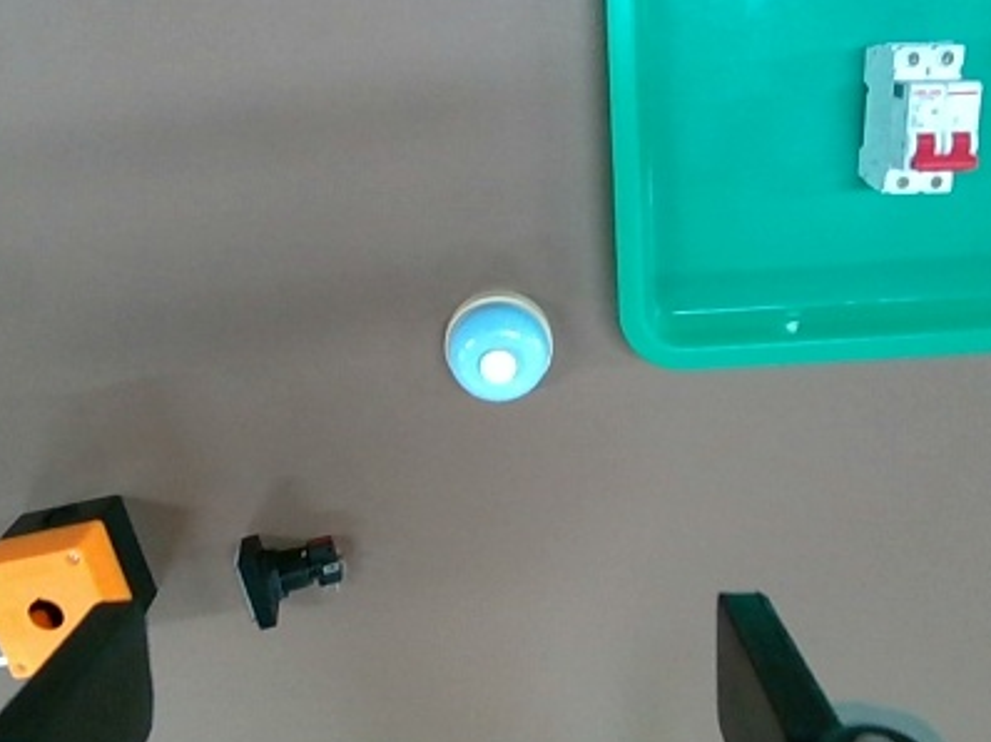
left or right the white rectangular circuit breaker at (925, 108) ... Right
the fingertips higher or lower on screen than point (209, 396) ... Lower
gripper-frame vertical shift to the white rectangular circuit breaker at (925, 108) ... Up: 0.099 meters
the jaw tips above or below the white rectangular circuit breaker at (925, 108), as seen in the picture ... Below
